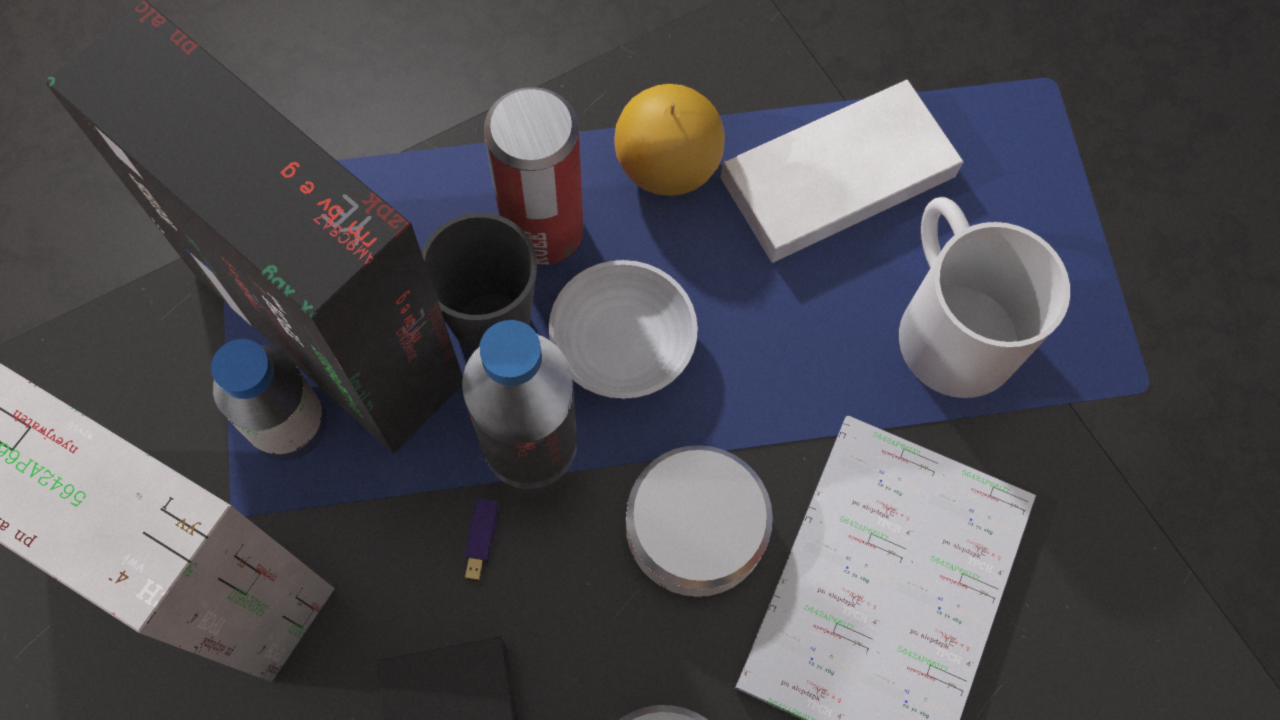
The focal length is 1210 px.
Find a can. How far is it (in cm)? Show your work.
Pixel: (698, 520)
Edges: (664, 587), (731, 454)
Apparent size = √((731 - 664)² + (587 - 454)²) = 149 px
Real size ≈ 8.6 cm
Depth = focal length × real size / apparent size = 1210 × 8.6 / 149 = 69.8 cm
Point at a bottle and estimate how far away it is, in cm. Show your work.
Pixel: (521, 405)
Edges: (468, 410), (573, 399)
Apparent size = √((573 - 468)² + (410 - 399)²) = 106 px
Real size ≈ 5.5 cm
Depth = focal length × real size / apparent size = 1210 × 5.5 / 106 = 62.8 cm
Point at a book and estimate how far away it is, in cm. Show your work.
Pixel: (887, 585)
Edges: (790, 553), (988, 633)
Apparent size = √((988 - 790)² + (633 - 553)²) = 214 px
Real size ≈ 12.3 cm
Depth = focal length × real size / apparent size = 1210 × 12.3 / 214 = 69.5 cm
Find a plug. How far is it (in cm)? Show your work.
Pixel: (480, 537)
Edges: (472, 580), (488, 500)
Apparent size = √((488 - 472)² + (580 - 500)²) = 82 px
Real size ≈ 4.8 cm
Depth = focal length × real size / apparent size = 1210 × 4.8 / 82 = 70.8 cm
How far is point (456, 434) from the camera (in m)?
0.749
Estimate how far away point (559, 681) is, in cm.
70.0
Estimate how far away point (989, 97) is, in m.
0.842
